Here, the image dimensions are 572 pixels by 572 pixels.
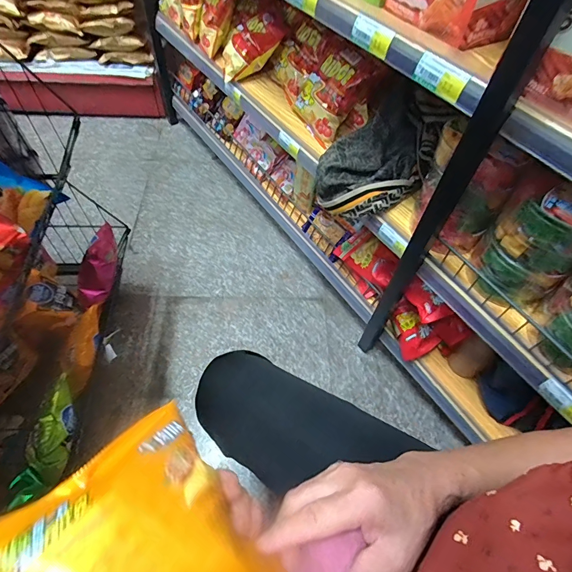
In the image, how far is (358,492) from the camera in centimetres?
24.9

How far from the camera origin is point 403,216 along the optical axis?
0.746m

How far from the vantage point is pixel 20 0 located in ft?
4.080

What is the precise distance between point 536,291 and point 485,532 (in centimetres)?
47.6

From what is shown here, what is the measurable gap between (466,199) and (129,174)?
1159mm

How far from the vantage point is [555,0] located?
0.357 m

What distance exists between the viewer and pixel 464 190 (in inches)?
22.86

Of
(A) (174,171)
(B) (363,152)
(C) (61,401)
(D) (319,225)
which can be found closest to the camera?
(C) (61,401)

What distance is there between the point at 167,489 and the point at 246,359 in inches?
10.39

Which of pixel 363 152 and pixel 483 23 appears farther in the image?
pixel 363 152

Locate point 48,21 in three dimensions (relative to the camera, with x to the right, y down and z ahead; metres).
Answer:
(-0.826, -0.918, 1.288)

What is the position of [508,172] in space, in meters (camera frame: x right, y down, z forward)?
(0.321, -0.164, 0.536)

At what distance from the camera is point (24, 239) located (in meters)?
0.541

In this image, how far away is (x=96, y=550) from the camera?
8.27 inches

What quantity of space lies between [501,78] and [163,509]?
1.778 ft

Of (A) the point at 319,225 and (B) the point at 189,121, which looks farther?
(B) the point at 189,121

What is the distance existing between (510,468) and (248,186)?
1.063 meters

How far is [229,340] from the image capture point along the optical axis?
0.993 metres

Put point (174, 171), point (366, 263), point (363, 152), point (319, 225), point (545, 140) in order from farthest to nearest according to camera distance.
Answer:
point (174, 171) → point (319, 225) → point (366, 263) → point (363, 152) → point (545, 140)

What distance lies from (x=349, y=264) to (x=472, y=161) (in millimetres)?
457

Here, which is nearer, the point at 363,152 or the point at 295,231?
the point at 363,152

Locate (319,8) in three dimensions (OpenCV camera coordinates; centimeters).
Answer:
(5.7, -47.2, 63.0)

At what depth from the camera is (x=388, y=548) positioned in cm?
24.7
